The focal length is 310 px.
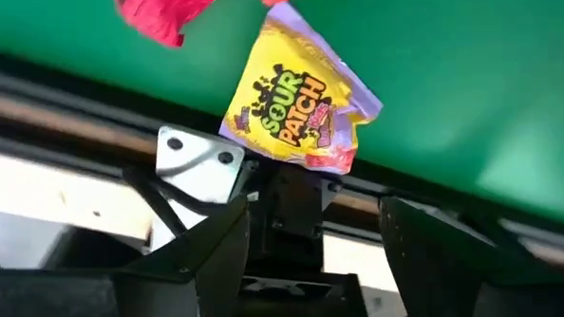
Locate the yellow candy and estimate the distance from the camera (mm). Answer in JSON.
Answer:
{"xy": [297, 109], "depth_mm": 153}

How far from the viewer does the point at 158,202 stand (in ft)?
0.57

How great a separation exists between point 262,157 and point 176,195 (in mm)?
59

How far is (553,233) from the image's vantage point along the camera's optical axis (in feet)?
0.78

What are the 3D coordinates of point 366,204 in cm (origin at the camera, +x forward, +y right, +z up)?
(22.9, 6.3, -3.4)

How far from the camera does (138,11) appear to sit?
125mm

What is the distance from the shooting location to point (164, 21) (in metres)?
0.13

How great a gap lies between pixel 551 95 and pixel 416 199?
0.09 meters

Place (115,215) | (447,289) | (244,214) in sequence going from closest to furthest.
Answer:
(447,289)
(244,214)
(115,215)

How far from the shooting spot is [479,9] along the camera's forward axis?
0.455 ft

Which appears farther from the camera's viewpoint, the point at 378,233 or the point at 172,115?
the point at 378,233

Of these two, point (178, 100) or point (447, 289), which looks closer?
point (447, 289)

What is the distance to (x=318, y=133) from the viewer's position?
161 mm

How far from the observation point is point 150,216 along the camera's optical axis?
26.8 cm

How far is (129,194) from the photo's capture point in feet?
0.80

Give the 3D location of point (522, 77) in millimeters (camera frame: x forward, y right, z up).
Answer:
(162, 126, 43)

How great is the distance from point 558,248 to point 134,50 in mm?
342

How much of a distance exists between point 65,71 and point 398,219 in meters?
0.19
